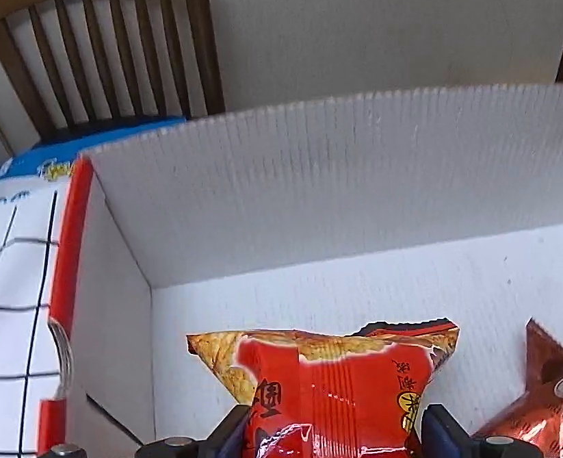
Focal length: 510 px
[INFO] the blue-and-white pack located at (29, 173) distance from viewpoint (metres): 0.863
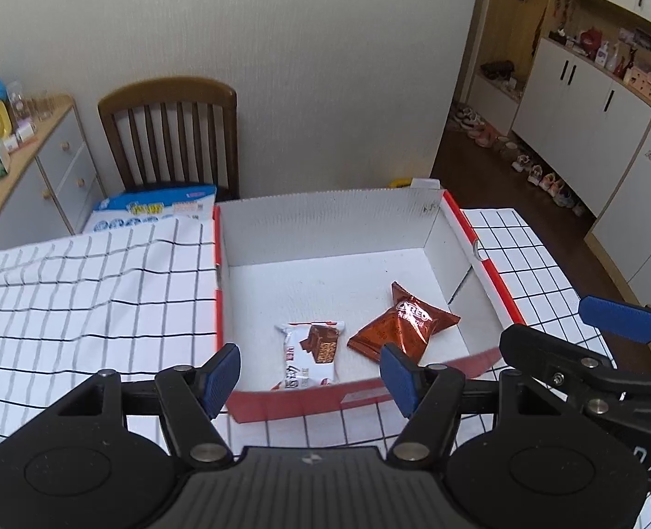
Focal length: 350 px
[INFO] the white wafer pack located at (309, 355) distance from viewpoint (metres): 0.333
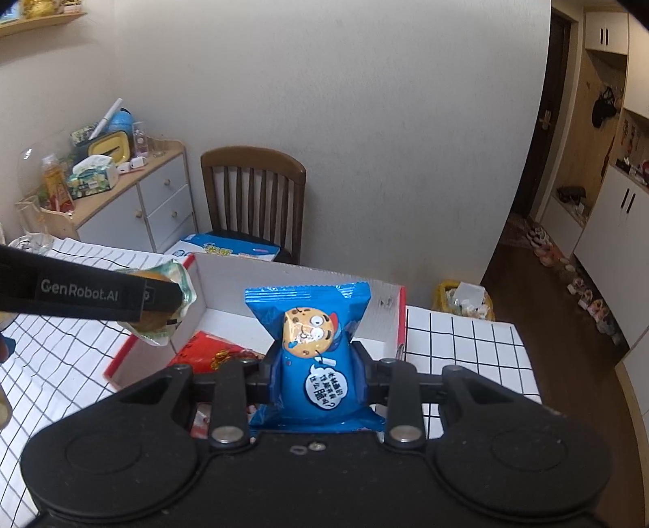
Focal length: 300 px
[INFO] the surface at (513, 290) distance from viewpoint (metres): 1.669
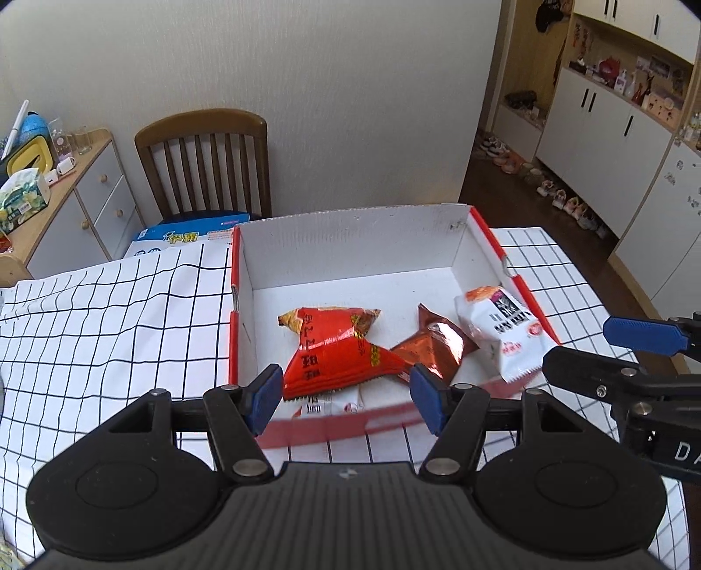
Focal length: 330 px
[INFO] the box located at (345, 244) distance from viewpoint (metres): 0.376
